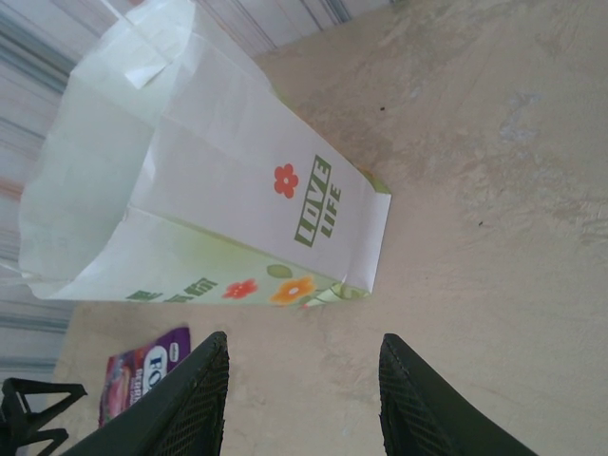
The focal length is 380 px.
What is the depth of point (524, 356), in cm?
29.2
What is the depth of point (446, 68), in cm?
42.0
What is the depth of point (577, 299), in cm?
28.6
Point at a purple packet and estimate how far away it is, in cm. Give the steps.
Position in the image: (134, 370)
Opposite edges: (101, 399), (182, 327)
Span in the image = √((182 - 101)² + (399 - 327)²) = 108 px
Real span ≈ 15.4 cm
Distance = focal length · real span / span in the image = 380 · 15.4 / 108 = 54.2 cm
